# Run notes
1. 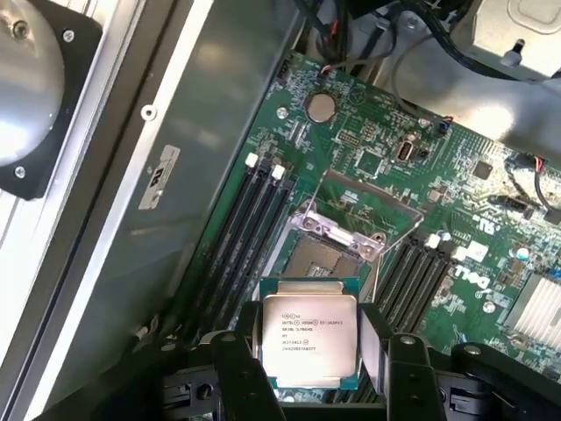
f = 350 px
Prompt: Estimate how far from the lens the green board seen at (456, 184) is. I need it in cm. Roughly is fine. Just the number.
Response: 24

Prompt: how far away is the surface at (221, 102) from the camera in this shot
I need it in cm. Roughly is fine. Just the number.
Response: 18

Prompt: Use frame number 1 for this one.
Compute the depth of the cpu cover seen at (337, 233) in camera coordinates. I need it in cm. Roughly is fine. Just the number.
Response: 24

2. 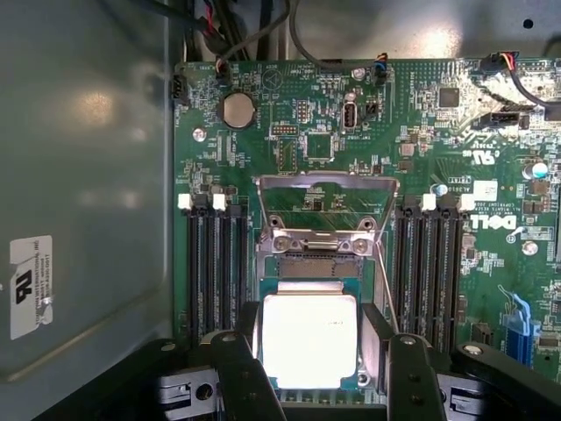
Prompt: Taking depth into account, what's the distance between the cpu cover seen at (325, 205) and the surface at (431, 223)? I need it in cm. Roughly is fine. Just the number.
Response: 6

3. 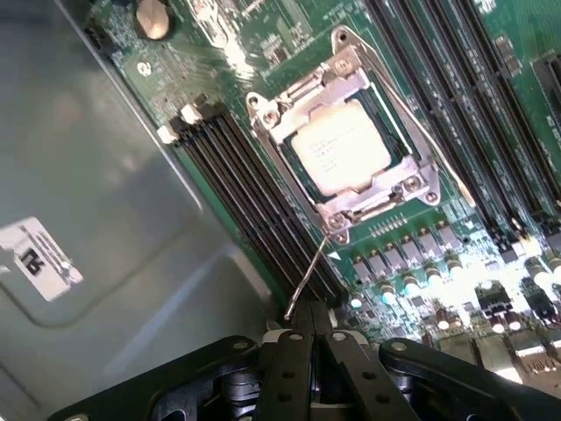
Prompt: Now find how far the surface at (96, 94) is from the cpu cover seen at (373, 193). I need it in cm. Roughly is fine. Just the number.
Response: 16

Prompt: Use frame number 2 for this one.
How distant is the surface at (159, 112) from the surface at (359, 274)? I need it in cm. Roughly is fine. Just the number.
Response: 15

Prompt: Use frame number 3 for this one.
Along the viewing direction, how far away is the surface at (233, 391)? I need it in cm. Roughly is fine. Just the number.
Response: 10

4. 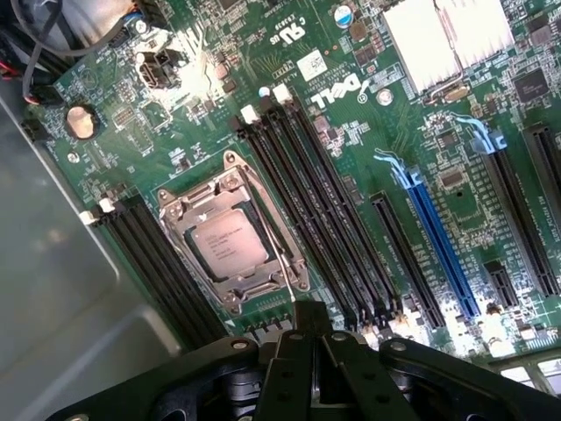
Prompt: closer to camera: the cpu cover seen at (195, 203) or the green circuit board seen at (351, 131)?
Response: green circuit board

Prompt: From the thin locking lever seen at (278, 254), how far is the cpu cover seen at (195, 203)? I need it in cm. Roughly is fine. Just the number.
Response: 6

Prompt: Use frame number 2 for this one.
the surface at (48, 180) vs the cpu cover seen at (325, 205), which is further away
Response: cpu cover seen at (325, 205)

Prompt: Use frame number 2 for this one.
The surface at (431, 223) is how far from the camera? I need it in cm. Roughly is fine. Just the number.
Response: 20

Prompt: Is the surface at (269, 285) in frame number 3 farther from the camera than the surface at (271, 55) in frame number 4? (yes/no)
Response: Yes

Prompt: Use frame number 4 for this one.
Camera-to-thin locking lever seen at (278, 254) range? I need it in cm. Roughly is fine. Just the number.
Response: 21

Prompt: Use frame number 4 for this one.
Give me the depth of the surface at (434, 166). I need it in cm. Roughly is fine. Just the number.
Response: 18

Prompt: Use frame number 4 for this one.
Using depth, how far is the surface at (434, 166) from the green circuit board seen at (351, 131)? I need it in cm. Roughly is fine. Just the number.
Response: 5

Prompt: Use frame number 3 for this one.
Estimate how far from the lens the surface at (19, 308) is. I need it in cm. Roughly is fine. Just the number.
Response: 11

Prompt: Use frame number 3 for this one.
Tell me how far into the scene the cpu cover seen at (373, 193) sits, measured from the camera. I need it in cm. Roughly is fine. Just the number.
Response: 18

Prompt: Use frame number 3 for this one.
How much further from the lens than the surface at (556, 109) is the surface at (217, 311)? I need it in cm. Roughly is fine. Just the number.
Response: 4

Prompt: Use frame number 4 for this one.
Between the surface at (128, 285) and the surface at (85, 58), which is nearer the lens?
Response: surface at (85, 58)

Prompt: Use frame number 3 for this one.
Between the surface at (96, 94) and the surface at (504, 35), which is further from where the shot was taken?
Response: surface at (96, 94)

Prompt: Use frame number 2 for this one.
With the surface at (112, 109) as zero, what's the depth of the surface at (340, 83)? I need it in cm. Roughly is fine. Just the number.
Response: 5

